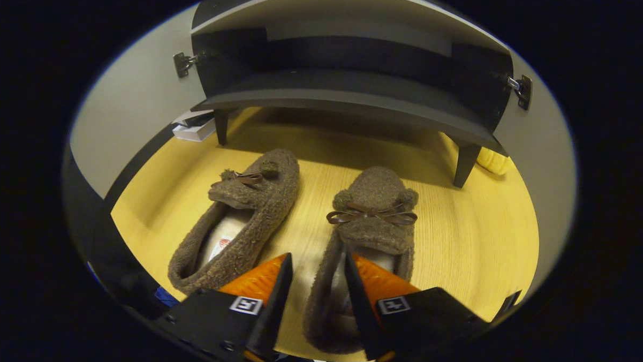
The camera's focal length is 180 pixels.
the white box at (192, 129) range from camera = 0.32 m
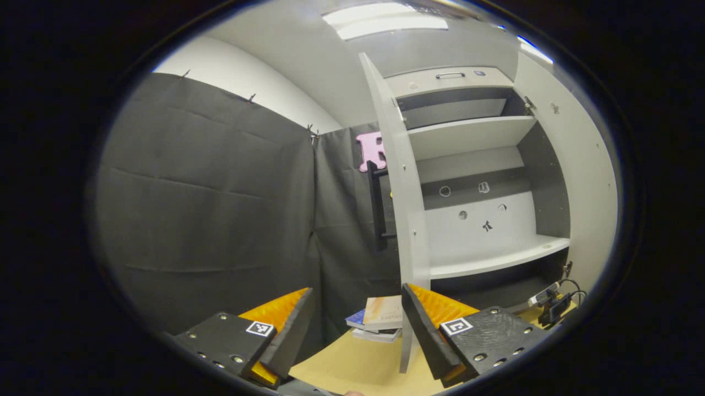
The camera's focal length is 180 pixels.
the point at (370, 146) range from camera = 1.26 m
